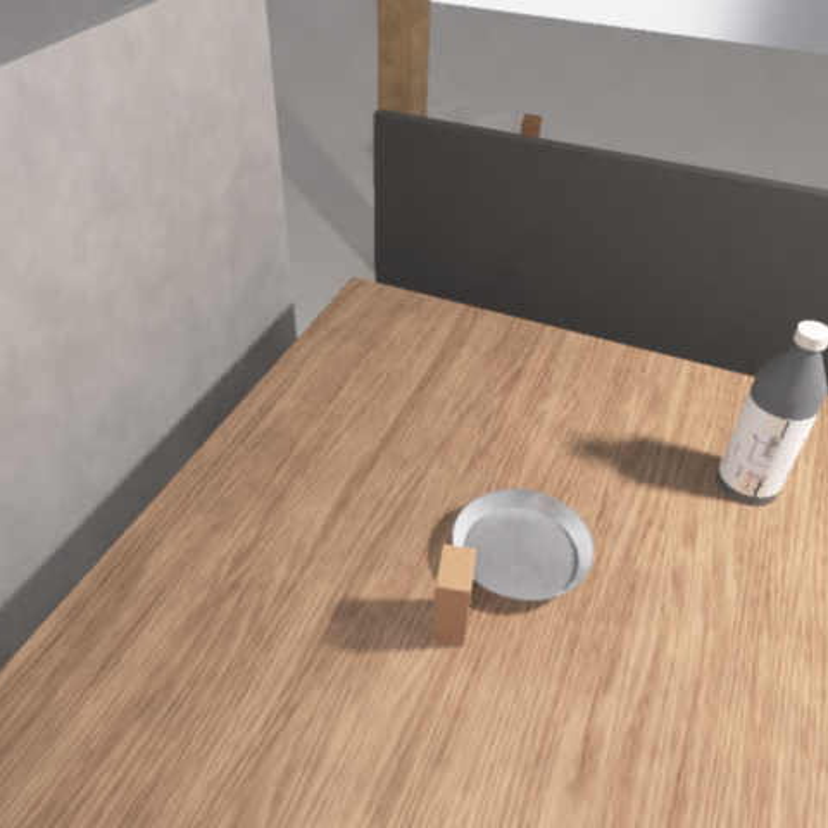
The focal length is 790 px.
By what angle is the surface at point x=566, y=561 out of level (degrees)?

About 0°.

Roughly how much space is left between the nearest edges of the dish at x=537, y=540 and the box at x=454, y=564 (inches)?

About 0.4 inches.

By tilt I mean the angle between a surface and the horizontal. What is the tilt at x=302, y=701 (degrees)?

About 0°.

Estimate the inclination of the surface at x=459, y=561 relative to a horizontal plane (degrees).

About 0°.

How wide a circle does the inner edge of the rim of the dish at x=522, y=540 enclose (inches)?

About 5.5 inches.

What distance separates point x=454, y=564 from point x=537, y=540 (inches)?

About 6.2 inches.

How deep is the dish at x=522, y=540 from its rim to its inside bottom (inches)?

About 0.7 inches.

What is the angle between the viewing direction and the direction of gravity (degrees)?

About 48°.

